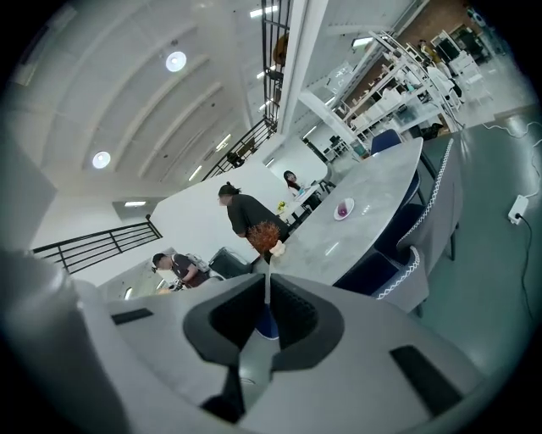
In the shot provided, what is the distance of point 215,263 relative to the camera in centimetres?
307.3

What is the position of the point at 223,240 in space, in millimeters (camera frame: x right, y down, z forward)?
(-1391, 782, 3650)

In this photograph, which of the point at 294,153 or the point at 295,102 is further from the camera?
the point at 294,153

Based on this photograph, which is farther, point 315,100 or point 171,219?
point 171,219

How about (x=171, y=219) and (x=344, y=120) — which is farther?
(x=171, y=219)

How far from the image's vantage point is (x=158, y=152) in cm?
422.6

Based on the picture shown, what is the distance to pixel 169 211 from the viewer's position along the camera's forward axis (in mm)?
3617

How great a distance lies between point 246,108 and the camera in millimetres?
5119

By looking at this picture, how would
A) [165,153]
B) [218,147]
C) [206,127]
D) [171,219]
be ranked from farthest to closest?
[218,147]
[206,127]
[165,153]
[171,219]

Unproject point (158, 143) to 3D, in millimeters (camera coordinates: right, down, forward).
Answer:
(-4628, -2938, 3930)

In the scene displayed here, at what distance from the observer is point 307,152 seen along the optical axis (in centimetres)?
569.4

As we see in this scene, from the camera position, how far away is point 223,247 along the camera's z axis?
3.602 meters

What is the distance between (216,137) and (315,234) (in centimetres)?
817.1

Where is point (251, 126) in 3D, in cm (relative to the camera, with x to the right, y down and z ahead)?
(-104.0, -509.6, 659.0)

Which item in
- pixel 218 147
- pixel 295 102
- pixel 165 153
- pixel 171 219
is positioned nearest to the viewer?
pixel 295 102

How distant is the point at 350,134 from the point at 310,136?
5061mm

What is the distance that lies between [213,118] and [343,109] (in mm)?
5929

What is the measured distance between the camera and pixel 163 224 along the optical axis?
11.916 ft

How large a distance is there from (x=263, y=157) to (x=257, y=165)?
1.625 metres

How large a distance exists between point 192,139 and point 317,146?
675.5 centimetres

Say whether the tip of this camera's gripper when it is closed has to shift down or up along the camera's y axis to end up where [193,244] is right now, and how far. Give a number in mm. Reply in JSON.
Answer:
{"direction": "down", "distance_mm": 910}

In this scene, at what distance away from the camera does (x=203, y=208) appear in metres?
3.617

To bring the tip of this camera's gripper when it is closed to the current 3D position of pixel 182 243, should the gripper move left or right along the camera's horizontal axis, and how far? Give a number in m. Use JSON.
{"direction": "left", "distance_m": 2.847}

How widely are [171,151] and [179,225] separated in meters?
3.911

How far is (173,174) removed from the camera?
603.2cm

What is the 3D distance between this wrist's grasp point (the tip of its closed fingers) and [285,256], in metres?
0.752

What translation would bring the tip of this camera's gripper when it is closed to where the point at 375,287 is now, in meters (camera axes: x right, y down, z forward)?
(0.531, 0.312, 0.368)
